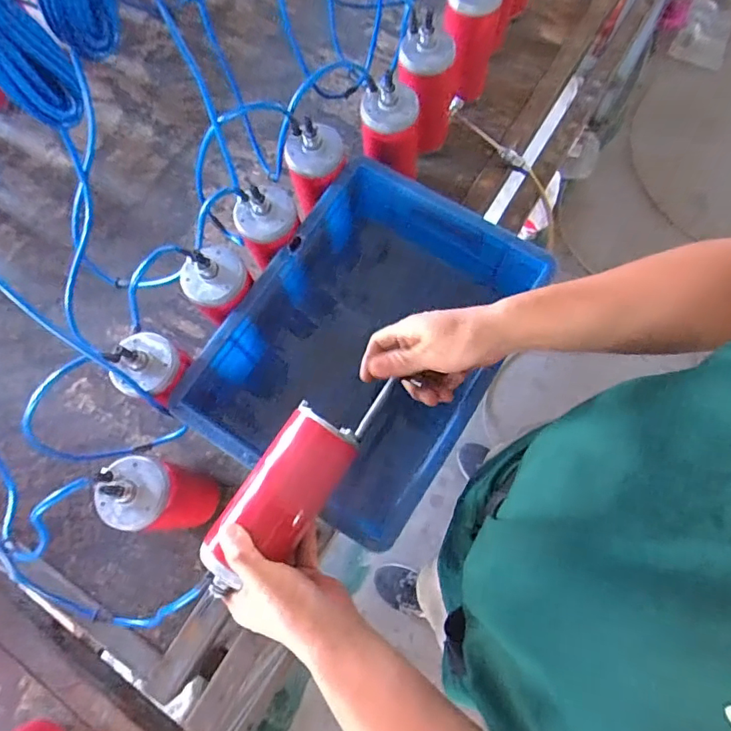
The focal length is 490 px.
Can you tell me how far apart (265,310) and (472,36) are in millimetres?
704

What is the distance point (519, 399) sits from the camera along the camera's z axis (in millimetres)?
1399

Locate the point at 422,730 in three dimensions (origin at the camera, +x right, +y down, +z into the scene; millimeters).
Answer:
(44, 276, 372)

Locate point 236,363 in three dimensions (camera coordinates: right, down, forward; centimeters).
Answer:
(-16.2, -0.2, 62.5)

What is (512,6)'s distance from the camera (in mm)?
875

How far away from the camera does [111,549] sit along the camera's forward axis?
66.4cm

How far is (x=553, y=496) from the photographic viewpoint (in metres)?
0.386

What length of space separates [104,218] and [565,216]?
1361 millimetres

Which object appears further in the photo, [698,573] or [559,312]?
[559,312]

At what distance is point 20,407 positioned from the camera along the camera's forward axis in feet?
2.374

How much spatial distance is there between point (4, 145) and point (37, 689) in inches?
32.63

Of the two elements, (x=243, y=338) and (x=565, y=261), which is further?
(x=565, y=261)

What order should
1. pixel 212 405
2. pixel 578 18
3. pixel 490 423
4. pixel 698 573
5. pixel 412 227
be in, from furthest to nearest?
pixel 490 423 → pixel 578 18 → pixel 412 227 → pixel 212 405 → pixel 698 573

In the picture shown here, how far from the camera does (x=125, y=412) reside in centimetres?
71.6

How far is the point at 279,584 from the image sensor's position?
42.5 centimetres

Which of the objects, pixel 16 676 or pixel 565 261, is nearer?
pixel 16 676

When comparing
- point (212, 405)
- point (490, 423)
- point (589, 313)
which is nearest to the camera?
point (589, 313)

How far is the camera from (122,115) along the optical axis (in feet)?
2.827

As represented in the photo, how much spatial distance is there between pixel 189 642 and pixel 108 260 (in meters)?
0.565

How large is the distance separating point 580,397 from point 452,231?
0.925 m

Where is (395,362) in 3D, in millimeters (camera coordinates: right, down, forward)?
(30, -3, 492)

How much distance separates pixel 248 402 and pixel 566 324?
1.315 ft

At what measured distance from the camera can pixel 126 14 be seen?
2.977 ft
